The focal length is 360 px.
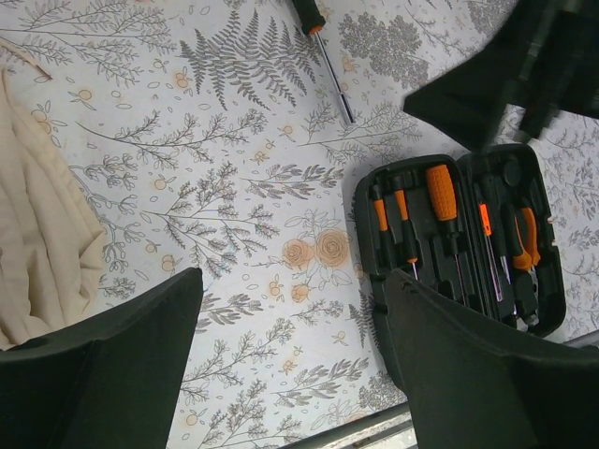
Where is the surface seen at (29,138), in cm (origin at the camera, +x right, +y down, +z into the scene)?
(-19.9, -6.6, 26.3)

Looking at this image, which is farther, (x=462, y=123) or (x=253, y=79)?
(x=253, y=79)

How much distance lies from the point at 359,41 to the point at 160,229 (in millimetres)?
299

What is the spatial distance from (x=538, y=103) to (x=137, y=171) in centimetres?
29.5

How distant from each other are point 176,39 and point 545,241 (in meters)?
0.503

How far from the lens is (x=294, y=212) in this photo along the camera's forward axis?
1.180 ft

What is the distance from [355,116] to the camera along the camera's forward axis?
15.70 inches

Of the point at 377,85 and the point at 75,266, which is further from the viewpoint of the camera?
the point at 377,85

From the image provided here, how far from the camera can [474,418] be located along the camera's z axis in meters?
0.074

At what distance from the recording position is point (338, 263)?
37.8 centimetres

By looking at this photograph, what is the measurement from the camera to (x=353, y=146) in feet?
1.295

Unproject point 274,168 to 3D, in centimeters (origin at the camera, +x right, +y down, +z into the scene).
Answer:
(-2.6, -5.9, 35.4)

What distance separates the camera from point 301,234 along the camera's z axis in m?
0.362

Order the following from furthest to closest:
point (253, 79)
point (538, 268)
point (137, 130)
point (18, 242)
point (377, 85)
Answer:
point (538, 268), point (377, 85), point (253, 79), point (137, 130), point (18, 242)

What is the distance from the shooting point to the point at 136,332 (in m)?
0.088

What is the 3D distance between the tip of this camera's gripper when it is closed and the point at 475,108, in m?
0.183

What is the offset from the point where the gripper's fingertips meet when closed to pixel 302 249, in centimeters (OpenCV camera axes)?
(0.5, 0.1, 21.2)

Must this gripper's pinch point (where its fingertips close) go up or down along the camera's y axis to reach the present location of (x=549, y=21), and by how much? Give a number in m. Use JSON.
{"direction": "up", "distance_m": 0.126}

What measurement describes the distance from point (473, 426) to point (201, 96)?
0.324m

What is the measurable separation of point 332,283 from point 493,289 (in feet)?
0.690

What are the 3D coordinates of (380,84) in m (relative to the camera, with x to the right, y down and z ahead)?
(0.091, -0.166, 0.416)

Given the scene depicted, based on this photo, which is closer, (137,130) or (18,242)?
(18,242)

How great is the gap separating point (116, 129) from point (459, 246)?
371mm

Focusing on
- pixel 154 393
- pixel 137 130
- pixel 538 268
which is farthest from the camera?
pixel 538 268

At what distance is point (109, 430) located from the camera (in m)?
0.078

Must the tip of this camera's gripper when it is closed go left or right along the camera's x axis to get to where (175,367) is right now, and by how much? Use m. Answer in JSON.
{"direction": "left", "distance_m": 0.037}

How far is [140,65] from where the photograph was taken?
0.306 m
